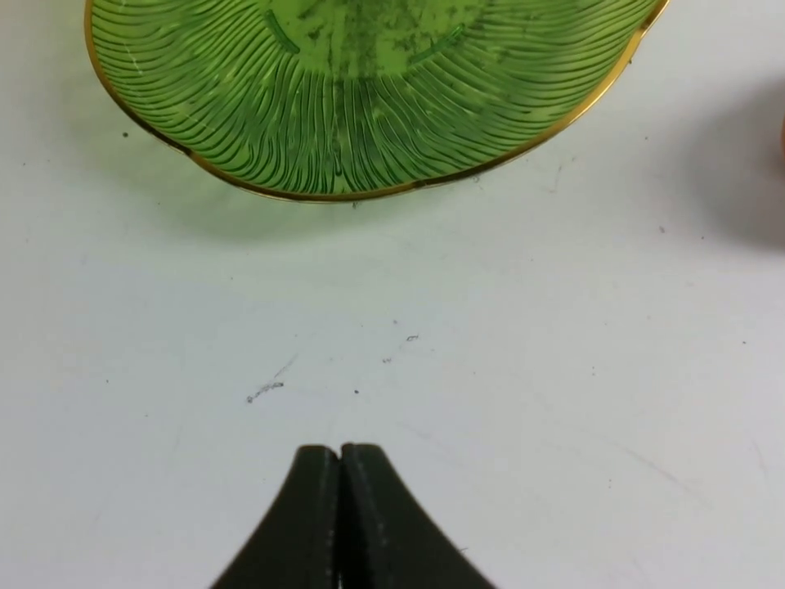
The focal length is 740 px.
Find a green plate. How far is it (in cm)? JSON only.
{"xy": [234, 123], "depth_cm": 32.5}
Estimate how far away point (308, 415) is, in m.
0.30
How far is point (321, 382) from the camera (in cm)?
30.3
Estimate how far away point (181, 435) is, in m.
0.31
